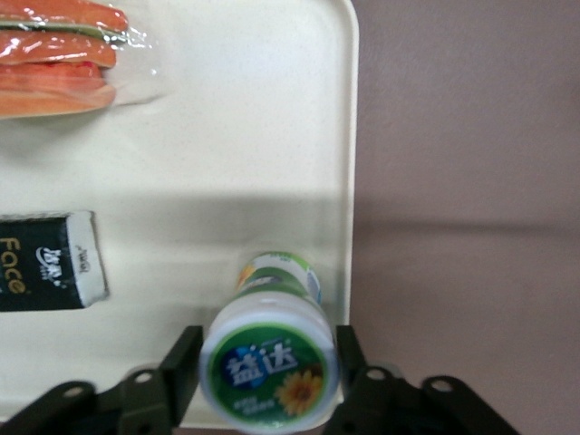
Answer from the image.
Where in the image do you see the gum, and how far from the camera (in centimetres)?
[269, 363], 12.7 cm
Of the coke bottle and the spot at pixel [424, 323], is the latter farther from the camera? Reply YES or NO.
not in frame
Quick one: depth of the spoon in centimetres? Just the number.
not in view
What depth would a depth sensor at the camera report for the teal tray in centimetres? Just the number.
teal tray not found
